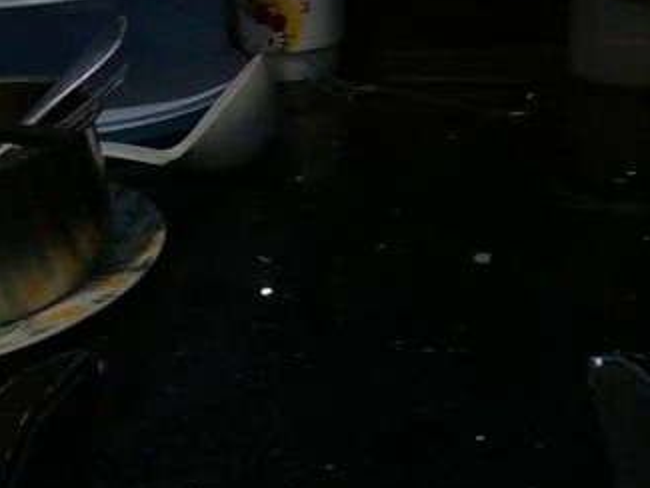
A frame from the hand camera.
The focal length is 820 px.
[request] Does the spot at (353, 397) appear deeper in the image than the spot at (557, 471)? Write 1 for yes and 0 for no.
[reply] 1
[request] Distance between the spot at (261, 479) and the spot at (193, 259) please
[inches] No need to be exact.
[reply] 6 inches.
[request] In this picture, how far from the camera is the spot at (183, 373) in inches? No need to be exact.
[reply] 12 inches.
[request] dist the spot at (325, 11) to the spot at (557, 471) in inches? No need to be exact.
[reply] 17 inches.
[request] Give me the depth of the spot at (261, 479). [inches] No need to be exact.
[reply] 10 inches.
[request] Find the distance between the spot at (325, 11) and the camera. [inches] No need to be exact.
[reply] 23 inches.
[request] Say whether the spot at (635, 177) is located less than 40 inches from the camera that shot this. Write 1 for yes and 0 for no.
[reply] 1
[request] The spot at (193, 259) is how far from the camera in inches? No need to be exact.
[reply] 15 inches.
